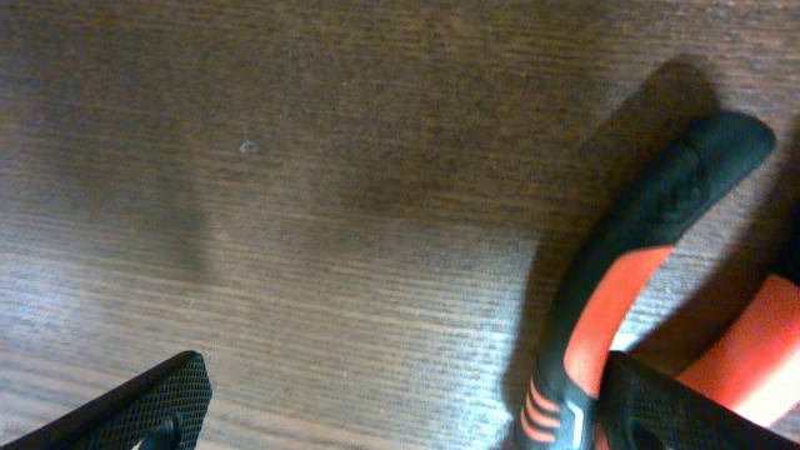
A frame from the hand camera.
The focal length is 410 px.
Q: Gripper needs to face the pliers. What's the shift across and up/down?
A: 7.5 cm to the right, then 0.7 cm up
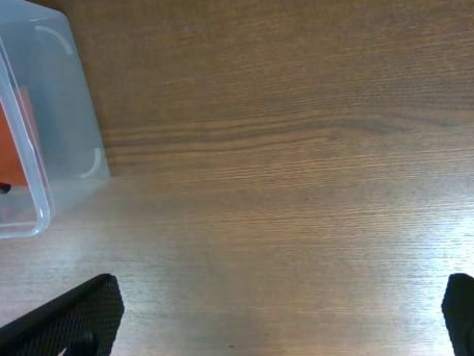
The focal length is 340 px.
Q: Gripper needs to face the container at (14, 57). What's the shift across and up/down?
A: 18.8 cm to the left, then 4.3 cm up
